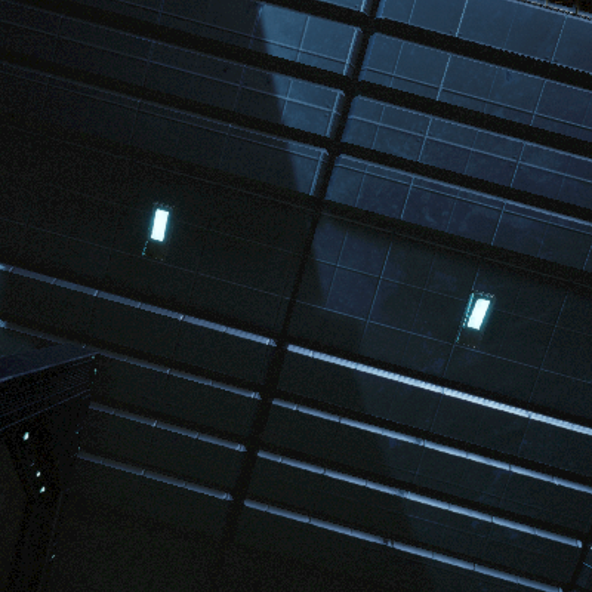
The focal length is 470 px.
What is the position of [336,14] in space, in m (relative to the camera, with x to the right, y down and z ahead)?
(0.60, -4.30, 7.96)

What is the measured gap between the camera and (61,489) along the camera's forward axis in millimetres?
7539

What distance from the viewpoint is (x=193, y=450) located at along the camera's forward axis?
308 inches

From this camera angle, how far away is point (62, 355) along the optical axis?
6.88m

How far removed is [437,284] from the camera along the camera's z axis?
26.5ft

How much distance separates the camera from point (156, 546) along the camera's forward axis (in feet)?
26.3

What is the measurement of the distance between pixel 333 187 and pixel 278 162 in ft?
3.15

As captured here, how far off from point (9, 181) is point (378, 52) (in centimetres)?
636

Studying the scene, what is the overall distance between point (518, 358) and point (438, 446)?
198cm

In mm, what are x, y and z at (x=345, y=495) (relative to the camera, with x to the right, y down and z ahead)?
(843, 3442, 7822)

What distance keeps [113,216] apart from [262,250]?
259 centimetres

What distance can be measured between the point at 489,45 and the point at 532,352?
16.0 ft

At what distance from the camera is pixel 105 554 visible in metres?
8.02

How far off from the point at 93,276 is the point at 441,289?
5.89 m

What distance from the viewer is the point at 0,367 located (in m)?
5.52

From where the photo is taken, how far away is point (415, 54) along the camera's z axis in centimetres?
787

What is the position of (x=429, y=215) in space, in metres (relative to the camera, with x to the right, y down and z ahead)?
(2.11, -1.23, 7.86)

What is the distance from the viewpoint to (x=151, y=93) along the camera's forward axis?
7928 mm
